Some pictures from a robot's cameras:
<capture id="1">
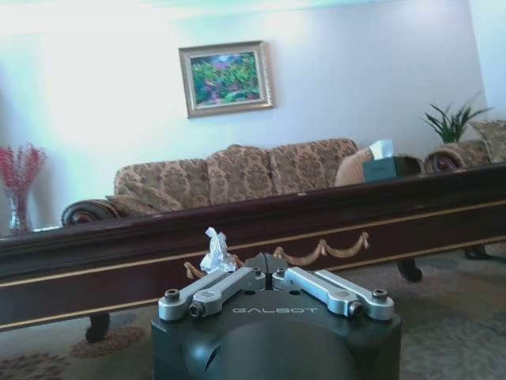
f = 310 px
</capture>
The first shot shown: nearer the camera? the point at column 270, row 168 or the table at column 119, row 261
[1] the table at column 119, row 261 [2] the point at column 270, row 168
1
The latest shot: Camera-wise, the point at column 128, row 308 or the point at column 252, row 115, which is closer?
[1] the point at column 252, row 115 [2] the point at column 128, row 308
2
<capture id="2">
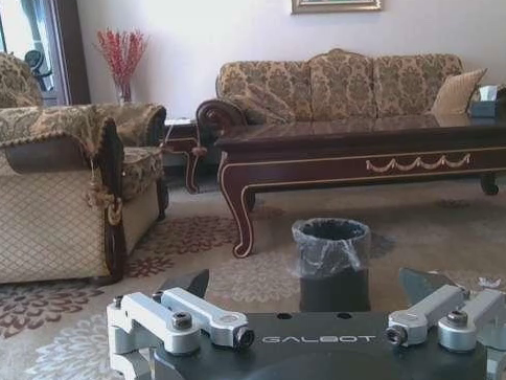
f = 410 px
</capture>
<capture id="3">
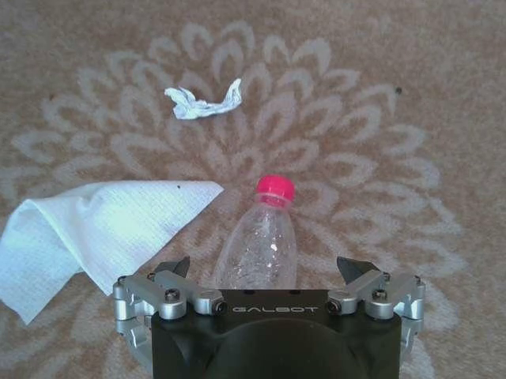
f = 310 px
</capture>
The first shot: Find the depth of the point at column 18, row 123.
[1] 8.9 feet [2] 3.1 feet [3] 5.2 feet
1
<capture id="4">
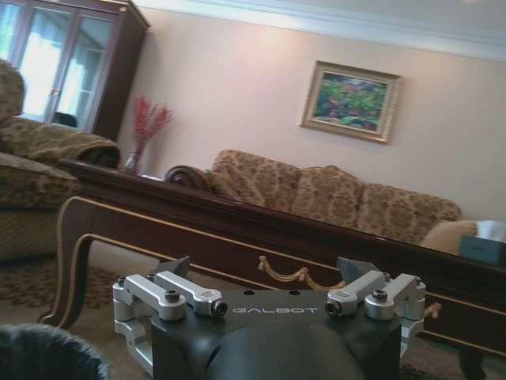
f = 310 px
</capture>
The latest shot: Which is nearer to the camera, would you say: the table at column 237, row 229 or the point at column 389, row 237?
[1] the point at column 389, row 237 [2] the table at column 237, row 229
2
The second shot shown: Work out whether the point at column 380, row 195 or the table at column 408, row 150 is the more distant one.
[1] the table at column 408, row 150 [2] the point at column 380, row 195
2
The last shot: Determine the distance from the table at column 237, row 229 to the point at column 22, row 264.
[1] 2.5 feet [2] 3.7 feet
2
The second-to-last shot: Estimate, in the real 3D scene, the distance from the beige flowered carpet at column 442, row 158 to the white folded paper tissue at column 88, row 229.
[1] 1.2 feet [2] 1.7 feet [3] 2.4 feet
1
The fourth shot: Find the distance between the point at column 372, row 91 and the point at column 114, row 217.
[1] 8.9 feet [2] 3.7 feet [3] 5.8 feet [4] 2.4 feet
1
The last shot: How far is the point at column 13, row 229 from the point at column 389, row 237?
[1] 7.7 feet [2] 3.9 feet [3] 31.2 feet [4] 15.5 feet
1
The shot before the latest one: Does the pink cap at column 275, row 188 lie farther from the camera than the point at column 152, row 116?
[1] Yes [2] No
2
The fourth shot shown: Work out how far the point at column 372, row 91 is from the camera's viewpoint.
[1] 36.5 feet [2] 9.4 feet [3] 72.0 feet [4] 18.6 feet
2
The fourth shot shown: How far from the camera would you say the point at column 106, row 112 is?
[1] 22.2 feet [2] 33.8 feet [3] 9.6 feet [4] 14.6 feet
3
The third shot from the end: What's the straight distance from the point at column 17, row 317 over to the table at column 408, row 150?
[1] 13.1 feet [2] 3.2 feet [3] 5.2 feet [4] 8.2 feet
3
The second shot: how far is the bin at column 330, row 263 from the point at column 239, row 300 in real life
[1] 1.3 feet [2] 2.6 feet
1
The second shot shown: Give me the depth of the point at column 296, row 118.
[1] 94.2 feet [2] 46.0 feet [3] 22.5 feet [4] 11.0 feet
4
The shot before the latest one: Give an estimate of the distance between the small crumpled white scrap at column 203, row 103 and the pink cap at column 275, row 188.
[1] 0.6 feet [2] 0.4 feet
2
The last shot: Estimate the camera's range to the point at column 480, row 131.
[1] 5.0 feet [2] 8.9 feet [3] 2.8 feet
2
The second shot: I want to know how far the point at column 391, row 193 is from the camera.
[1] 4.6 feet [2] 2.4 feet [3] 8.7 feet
3
